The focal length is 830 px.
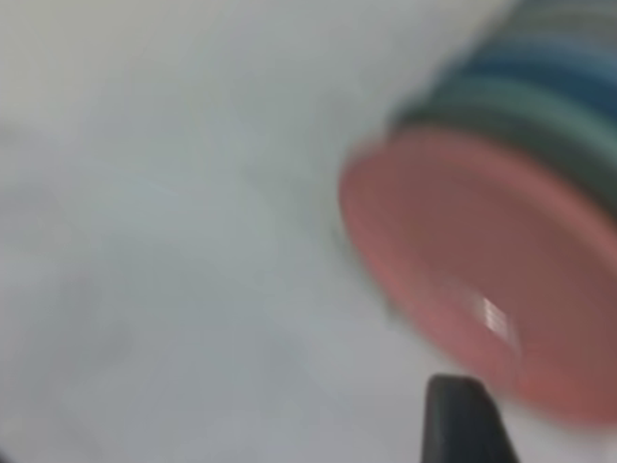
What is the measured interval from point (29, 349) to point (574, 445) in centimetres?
33.4

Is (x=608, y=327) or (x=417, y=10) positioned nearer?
(x=608, y=327)

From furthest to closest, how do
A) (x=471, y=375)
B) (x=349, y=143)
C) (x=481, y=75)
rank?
(x=349, y=143)
(x=471, y=375)
(x=481, y=75)

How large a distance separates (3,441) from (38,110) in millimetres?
237

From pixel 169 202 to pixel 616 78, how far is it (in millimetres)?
300

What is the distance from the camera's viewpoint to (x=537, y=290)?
459mm

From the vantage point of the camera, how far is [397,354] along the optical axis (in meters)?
0.516

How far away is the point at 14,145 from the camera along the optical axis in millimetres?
580

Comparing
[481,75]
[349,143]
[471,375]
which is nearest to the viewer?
[481,75]

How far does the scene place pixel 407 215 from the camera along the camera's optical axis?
49.6 centimetres

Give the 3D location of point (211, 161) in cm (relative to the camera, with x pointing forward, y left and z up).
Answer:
(57.5, 6.8, 4.9)

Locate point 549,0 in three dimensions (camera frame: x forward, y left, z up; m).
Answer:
(0.426, -0.120, 0.116)

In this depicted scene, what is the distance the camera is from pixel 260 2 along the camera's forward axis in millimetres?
634

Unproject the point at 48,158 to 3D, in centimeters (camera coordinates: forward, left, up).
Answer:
(57.5, 18.3, 5.1)

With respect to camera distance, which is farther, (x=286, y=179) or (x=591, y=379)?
(x=286, y=179)

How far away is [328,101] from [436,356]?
0.652 feet

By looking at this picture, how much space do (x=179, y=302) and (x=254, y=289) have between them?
4.9 cm

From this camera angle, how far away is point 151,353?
516 mm

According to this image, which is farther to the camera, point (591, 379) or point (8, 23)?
point (8, 23)

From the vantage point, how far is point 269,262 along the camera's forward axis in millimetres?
542

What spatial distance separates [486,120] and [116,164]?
284 mm

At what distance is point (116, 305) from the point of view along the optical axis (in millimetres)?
529

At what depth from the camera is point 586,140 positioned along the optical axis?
1.214 ft
